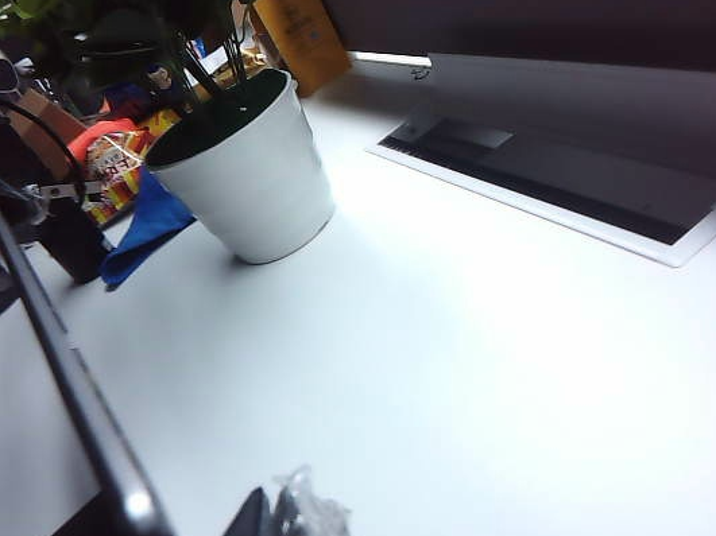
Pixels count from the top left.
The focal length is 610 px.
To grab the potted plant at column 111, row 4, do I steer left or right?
Left.

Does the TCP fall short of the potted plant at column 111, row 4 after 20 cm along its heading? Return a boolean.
True

